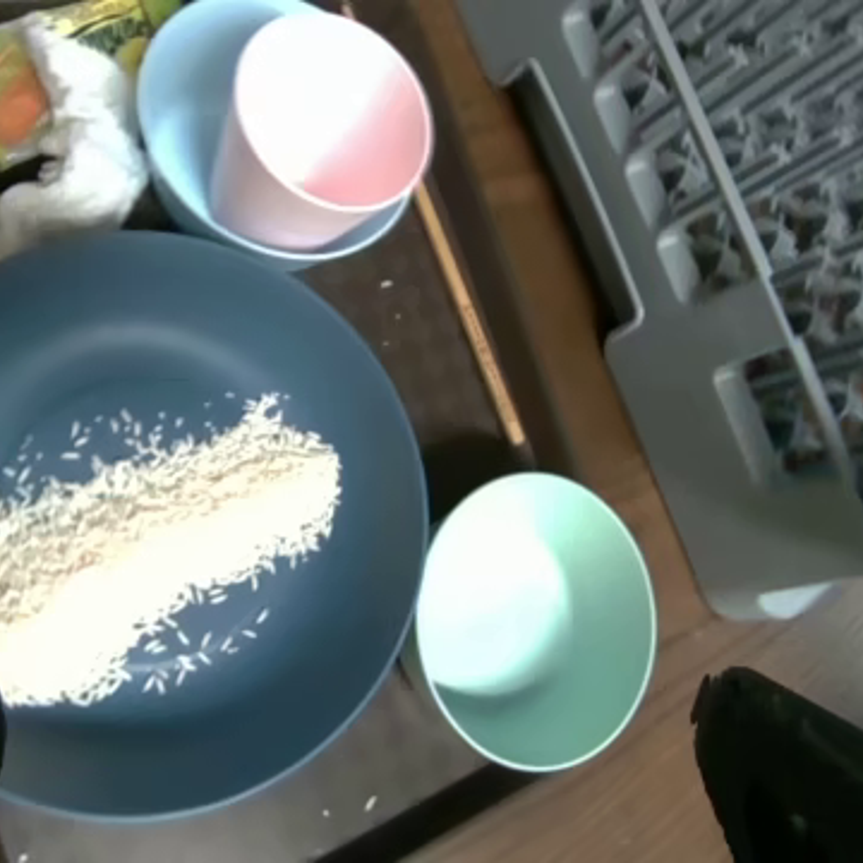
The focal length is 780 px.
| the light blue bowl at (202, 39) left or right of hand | left |
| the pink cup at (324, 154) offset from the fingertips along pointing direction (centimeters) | 25.6 |
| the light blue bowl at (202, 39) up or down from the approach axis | up |
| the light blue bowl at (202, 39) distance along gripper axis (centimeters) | 28.8 |
